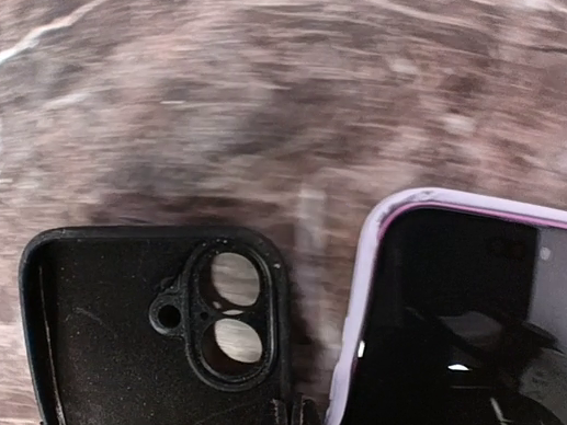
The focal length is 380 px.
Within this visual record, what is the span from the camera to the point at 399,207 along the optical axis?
9.3 centimetres

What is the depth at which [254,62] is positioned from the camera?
0.323 feet

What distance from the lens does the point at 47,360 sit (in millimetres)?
100

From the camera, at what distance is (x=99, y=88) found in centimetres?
10.6

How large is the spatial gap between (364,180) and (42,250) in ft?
0.32

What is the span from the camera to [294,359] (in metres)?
0.10

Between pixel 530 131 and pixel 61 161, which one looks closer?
pixel 530 131

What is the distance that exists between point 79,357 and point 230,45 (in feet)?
0.34

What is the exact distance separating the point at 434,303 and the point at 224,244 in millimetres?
57

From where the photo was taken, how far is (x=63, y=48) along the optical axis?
0.11 metres

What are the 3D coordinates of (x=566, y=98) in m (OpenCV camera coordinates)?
(0.082, -0.034, 0.085)

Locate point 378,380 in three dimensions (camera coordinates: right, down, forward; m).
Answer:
(0.026, 0.046, 0.093)

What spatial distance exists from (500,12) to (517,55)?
1.4 cm

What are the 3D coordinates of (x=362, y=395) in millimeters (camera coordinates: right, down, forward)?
(22, 50, 93)

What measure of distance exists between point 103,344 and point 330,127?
89mm

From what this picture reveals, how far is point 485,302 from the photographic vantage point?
0.292 ft

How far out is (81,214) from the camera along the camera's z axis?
0.11 meters

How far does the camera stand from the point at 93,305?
0.322 ft

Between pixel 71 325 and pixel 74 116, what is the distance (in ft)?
0.22
